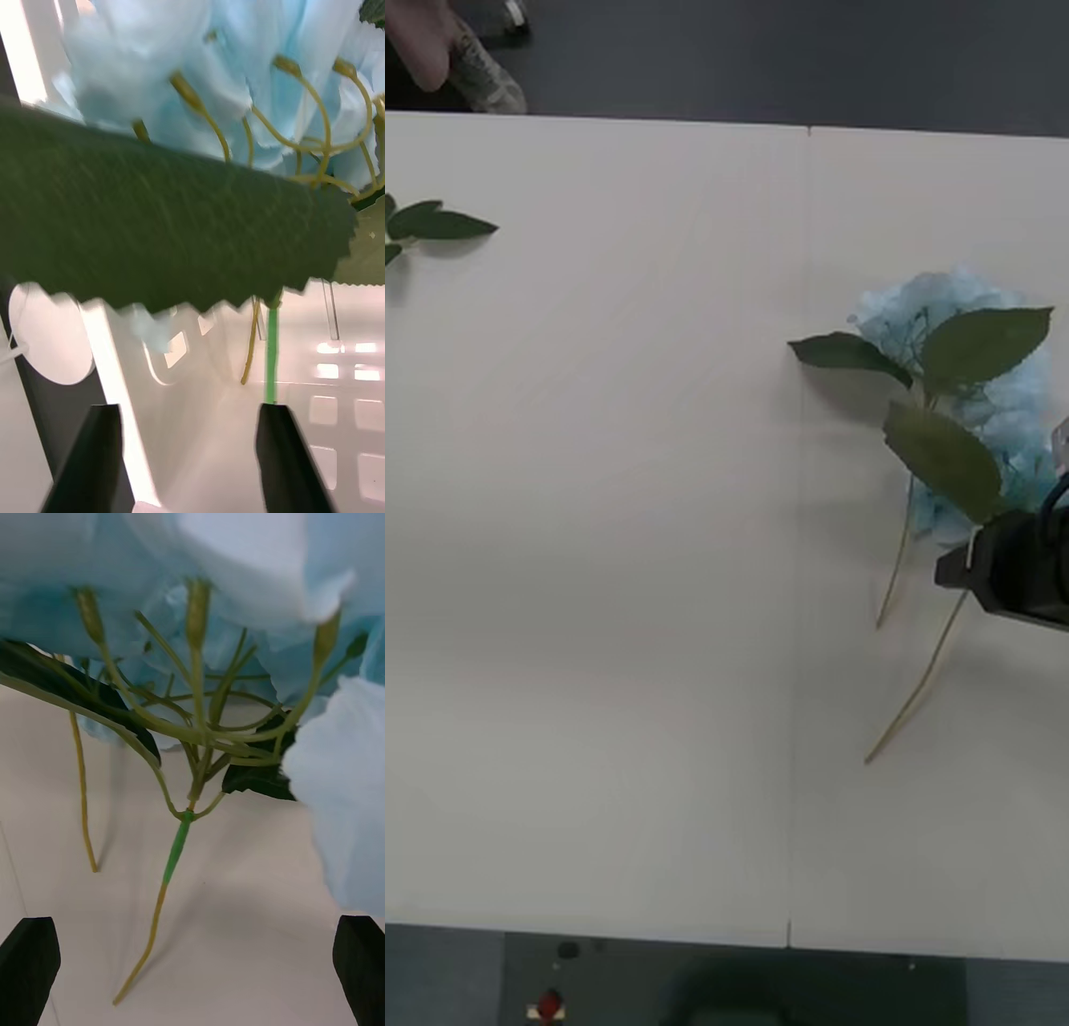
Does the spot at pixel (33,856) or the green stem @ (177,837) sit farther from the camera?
the spot at pixel (33,856)
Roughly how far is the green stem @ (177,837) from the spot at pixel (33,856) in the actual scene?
101 mm
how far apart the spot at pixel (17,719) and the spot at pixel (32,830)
68 mm
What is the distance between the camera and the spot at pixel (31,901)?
211 mm
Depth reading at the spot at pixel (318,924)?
163 mm
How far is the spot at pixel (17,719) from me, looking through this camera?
178 mm
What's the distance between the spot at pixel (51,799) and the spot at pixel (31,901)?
80 mm
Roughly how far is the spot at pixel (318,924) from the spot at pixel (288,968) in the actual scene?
34 mm
